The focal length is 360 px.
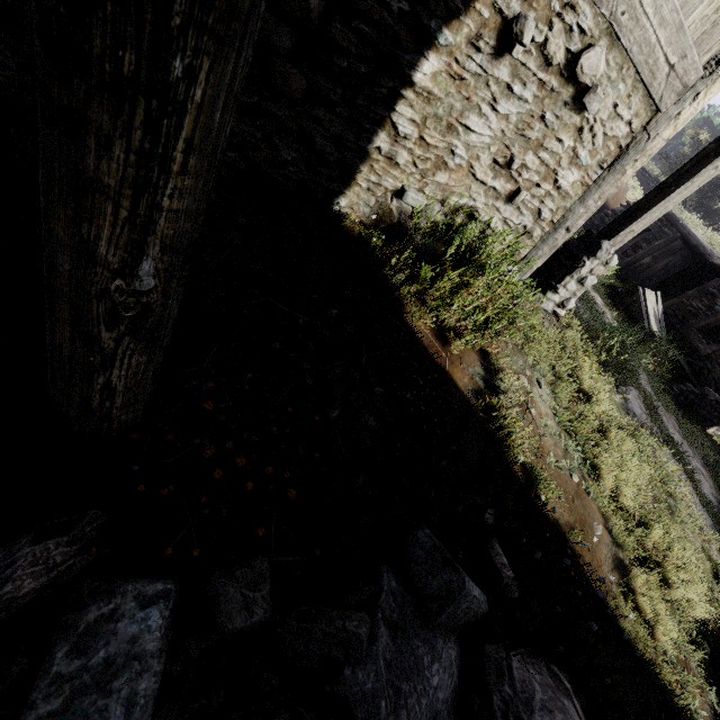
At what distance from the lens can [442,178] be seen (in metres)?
3.85

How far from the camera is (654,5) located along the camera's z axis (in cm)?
305

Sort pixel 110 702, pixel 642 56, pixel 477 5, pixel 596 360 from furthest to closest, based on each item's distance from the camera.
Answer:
1. pixel 596 360
2. pixel 642 56
3. pixel 477 5
4. pixel 110 702

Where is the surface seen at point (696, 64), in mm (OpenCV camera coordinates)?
(3378, -2961, 3609)

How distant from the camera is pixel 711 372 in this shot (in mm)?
11172

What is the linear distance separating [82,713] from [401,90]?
4.08 m

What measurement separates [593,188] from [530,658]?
502 cm

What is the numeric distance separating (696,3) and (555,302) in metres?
3.67

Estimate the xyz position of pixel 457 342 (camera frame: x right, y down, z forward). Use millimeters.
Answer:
(976, -175, 3609)

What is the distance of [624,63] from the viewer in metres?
3.44

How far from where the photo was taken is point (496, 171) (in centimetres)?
398

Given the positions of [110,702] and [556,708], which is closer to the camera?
[110,702]

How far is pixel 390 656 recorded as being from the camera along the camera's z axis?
1633mm

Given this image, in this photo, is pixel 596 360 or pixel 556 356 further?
pixel 596 360

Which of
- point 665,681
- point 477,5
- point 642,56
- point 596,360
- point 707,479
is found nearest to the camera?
point 477,5

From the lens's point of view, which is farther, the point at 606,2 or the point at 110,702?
the point at 606,2

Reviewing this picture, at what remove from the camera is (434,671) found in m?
1.74

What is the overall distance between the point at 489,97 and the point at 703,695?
228 inches

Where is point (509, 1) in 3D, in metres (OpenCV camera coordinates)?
(1.14, -2.75, 2.76)

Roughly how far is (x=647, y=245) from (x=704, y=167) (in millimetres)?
11692

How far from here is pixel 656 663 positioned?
9.91 ft

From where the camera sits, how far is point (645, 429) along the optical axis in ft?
19.7

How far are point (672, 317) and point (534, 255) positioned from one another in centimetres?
1116
